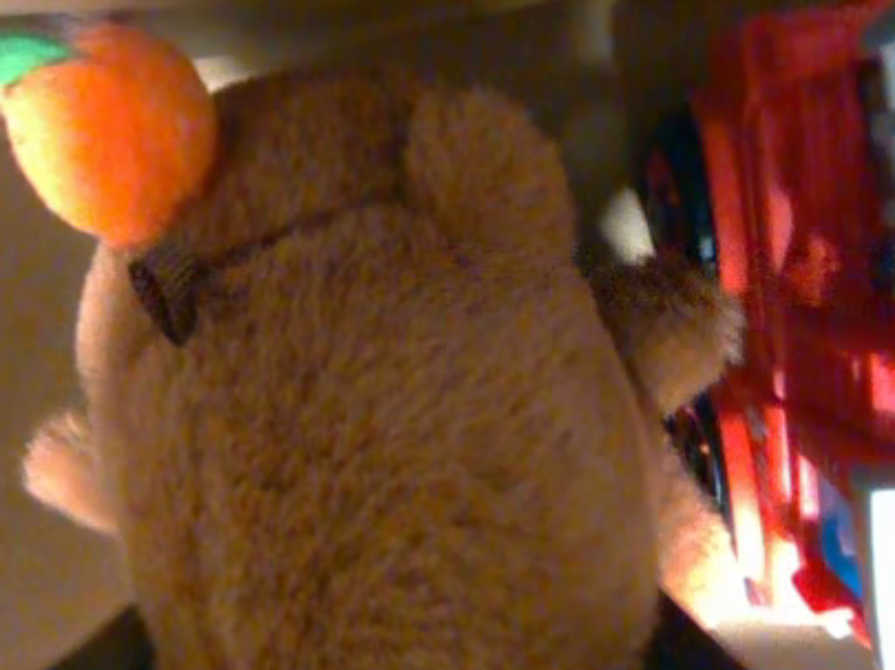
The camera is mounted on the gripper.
the fuzzy brown plush located at (365, 476) less than 2.3 cm from the end effector fingertips
Answer yes or no. Answer: no
